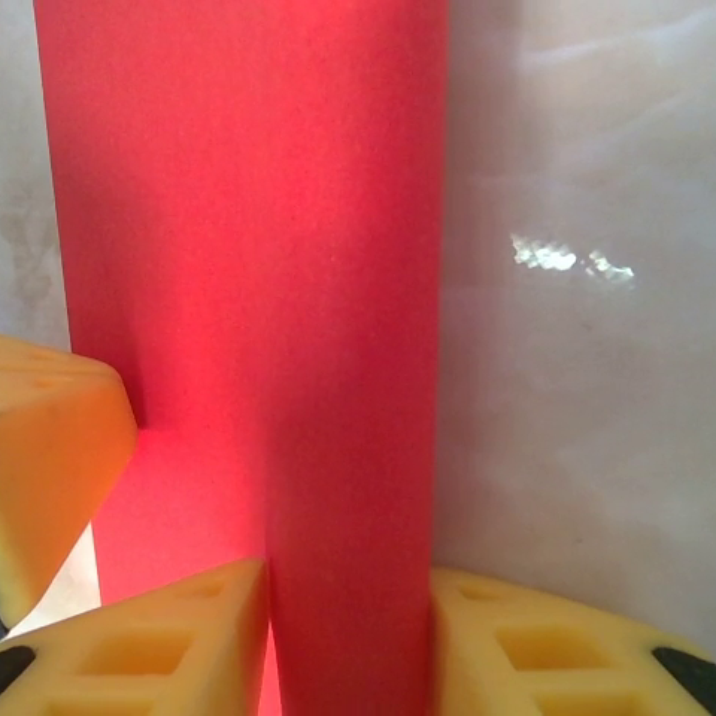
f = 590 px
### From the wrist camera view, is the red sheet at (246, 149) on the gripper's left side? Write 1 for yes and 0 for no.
1

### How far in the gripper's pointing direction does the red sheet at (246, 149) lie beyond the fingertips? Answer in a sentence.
In the pointing direction, the distance still to close between the jaws and the red sheet at (246, 149) is 26 millimeters.

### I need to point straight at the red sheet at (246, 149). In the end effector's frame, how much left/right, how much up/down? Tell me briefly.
Go 15 millimeters left and 63 millimeters up.

